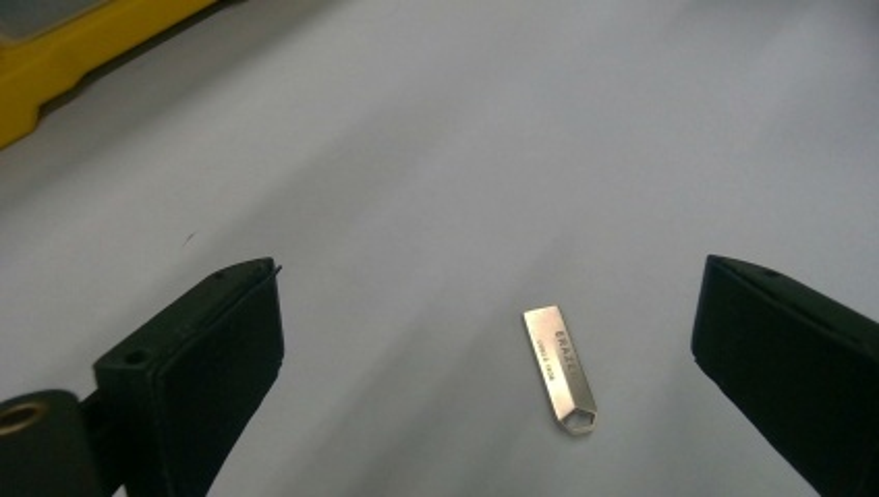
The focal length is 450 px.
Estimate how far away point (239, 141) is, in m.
0.189
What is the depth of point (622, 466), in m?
0.123
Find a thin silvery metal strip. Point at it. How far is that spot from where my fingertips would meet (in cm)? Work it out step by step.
Where the fingertips would meet: at (479, 278), depth ~ 11.4 cm
Thin silvery metal strip: at (569, 390), depth ~ 13.2 cm
Forward = object depth - fingertip depth = 13.2 - 11.4 = 1.8 cm
Right of the fingertips ~ 2.8 cm
Down from the fingertips ~ 3.4 cm
Distance = sqrt(forward**2 + right**2 + down**2) = sqrt(1.8**2 + 2.8**2 + 3.4**2) = 4.8 cm
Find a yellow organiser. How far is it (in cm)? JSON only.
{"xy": [63, 36], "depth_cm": 18.8}
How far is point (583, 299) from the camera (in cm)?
14.9
